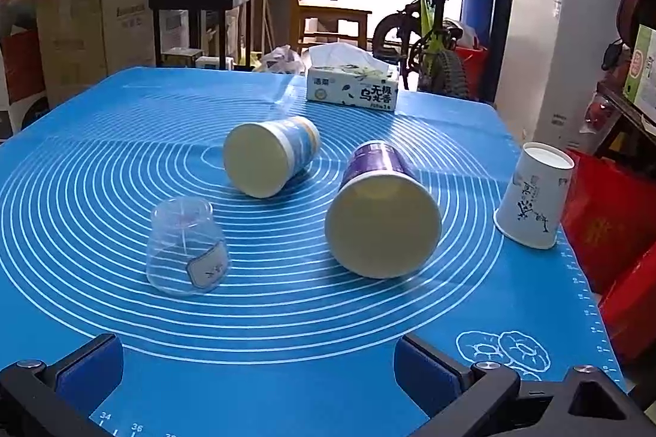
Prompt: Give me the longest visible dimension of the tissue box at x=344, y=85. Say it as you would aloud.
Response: five inches

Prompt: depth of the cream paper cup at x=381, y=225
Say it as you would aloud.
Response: twelve inches

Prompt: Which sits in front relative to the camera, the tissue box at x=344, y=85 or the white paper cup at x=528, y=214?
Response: the white paper cup

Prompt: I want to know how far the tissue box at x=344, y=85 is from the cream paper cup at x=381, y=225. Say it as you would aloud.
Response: fifteen inches

